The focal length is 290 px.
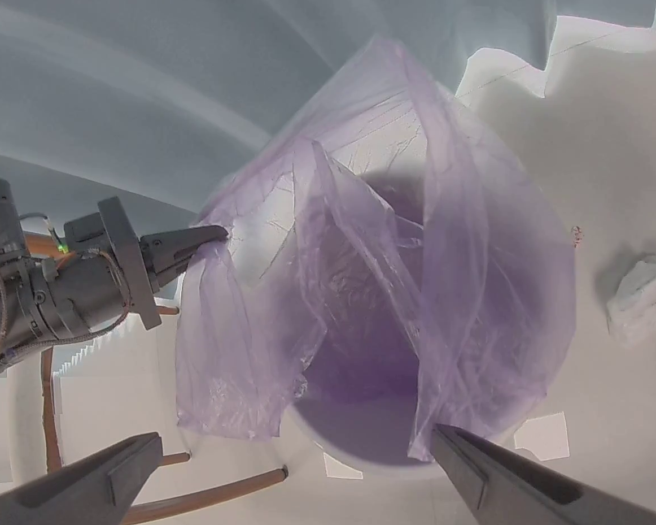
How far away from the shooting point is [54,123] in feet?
0.87

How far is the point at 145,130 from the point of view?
0.35m

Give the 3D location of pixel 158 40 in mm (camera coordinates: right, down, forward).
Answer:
(-171, -240, 241)

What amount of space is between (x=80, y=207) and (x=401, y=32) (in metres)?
0.49

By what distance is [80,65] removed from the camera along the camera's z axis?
0.22 metres

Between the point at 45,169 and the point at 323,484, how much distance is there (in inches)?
24.22

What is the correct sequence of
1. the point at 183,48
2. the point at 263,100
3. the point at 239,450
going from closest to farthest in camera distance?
the point at 183,48 < the point at 263,100 < the point at 239,450

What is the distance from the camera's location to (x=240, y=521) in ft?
1.43

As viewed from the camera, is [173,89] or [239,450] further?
[239,450]

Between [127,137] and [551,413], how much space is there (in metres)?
0.66

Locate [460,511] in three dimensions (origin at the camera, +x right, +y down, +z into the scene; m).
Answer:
(0.178, 0.307, 0.279)

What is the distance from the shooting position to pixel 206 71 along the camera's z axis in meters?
0.29

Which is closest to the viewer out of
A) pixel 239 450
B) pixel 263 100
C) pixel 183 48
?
pixel 183 48

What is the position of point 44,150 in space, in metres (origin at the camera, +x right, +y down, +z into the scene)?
(-0.368, -0.162, 0.274)

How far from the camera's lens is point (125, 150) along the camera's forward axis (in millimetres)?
347

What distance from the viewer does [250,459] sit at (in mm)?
461

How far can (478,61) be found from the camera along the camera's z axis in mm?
424

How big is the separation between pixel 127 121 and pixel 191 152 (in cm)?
10.6

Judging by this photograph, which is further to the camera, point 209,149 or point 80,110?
point 209,149

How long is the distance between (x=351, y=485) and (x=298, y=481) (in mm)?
100

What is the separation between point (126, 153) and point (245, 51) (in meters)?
0.21

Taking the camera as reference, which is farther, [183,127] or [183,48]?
[183,127]

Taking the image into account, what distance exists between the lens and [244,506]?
0.44 metres
